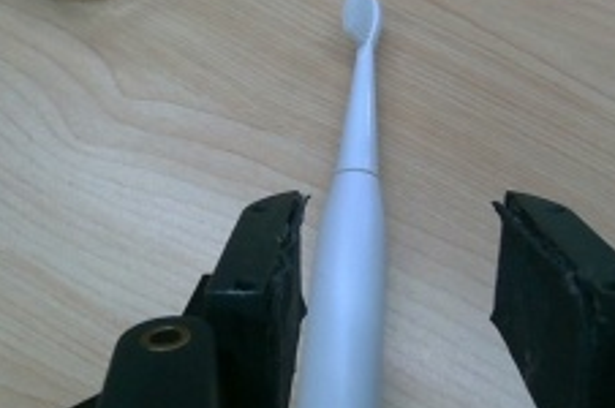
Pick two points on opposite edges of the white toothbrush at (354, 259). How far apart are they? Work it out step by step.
Actual size ≈ 2.3 cm
Edge pixels: (315, 256), (386, 262)
Size in pixels = √((386 − 315)² + (262 − 256)²) = 71 px
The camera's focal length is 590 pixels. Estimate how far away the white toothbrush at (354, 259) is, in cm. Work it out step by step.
Distance = focal length × actual size / size in pixels = 590 × 2.3 / 71 = 19.1 cm
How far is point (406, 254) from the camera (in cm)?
20.8
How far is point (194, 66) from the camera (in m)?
0.240
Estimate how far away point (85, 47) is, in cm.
24.5
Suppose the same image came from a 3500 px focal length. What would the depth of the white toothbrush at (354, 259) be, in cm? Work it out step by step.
Distance = focal length × actual size / size in pixels = 3500 × 2.3 / 71 = 113.4 cm
